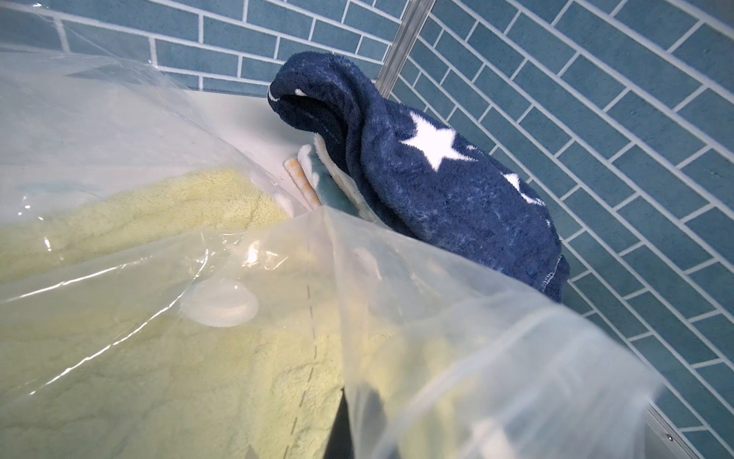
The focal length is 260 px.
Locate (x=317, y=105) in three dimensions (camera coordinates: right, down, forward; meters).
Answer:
(-0.050, -0.152, 0.302)

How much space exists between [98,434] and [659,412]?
76.1cm

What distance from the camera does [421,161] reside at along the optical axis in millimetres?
262

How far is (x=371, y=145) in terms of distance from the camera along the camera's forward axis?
0.258 meters

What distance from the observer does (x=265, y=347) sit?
0.203m

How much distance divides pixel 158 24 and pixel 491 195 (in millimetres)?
468

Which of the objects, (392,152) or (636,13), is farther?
(636,13)

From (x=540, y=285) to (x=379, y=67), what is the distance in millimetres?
577

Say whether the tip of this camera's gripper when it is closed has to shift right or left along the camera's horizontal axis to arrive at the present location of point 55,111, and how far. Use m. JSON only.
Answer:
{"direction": "left", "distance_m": 0.324}

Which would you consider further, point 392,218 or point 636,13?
point 636,13

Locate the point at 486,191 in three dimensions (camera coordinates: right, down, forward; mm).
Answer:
(130, -49, 263)

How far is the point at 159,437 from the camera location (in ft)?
0.508

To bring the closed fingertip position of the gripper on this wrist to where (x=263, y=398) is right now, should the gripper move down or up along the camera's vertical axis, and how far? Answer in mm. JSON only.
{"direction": "down", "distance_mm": 53}

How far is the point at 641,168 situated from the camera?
0.394 m

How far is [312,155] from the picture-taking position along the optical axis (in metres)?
0.355

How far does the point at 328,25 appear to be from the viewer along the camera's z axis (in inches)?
18.61

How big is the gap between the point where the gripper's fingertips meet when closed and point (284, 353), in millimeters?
128

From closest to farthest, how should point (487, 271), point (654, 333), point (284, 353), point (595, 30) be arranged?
point (284, 353) < point (487, 271) < point (595, 30) < point (654, 333)

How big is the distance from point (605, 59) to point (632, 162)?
15.3 cm

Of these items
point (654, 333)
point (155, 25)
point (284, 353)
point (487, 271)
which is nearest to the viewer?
point (284, 353)

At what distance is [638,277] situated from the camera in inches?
16.90

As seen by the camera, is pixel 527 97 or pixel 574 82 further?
pixel 527 97

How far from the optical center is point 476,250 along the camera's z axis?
237 millimetres

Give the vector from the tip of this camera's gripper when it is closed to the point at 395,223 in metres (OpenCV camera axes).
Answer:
(0.036, -0.068, 0.163)

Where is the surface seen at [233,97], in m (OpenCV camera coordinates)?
(-0.213, -0.231, 0.433)

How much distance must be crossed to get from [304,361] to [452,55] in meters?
0.612

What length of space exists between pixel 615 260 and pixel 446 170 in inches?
16.05
